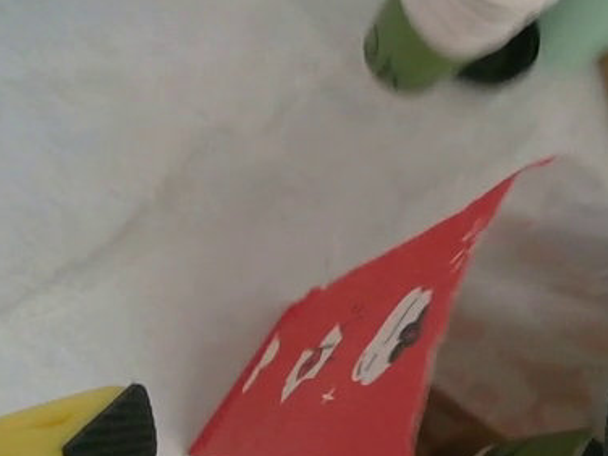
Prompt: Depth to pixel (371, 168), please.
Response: Roughly 46.3cm.

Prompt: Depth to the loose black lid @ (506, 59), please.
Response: Roughly 50.5cm.

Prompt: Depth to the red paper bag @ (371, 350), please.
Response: Roughly 21.7cm.

